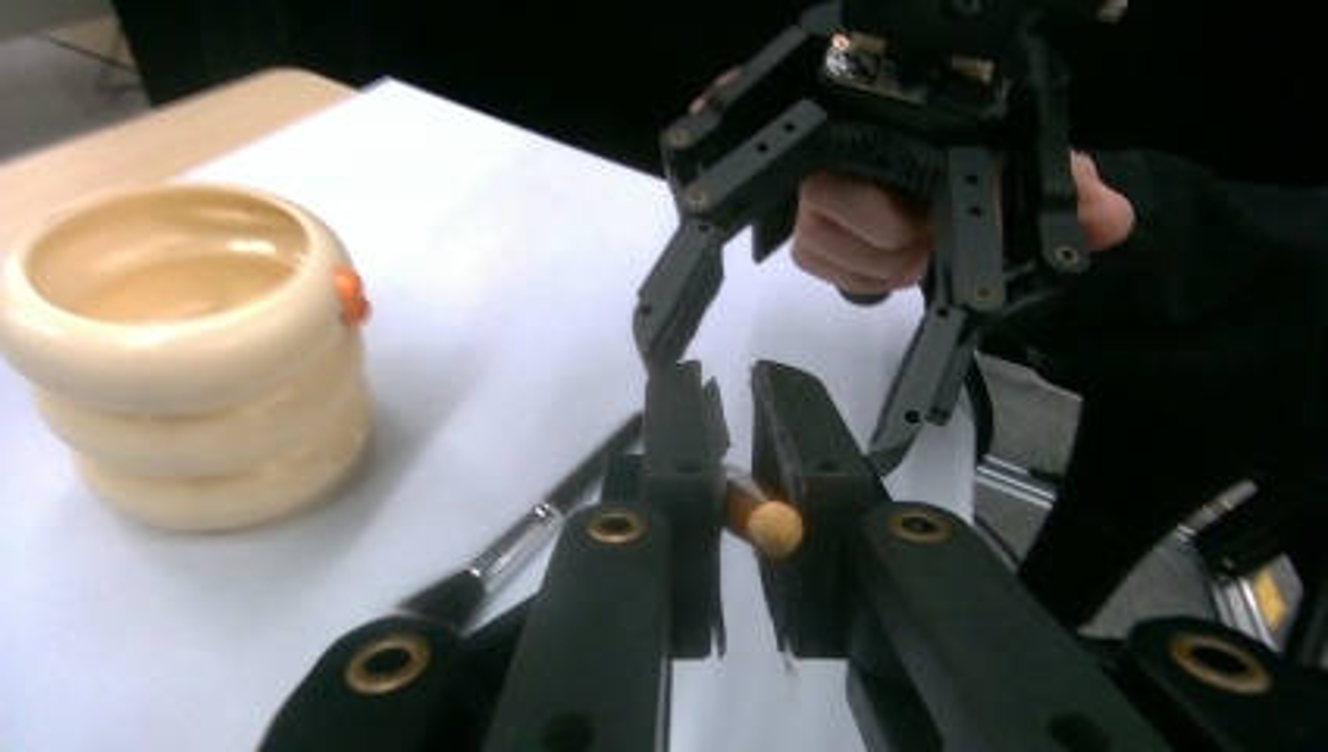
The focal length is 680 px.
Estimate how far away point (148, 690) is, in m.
0.218
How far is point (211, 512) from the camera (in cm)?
24.5
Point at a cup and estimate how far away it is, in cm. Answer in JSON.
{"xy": [255, 427], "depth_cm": 22.9}
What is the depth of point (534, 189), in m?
0.484
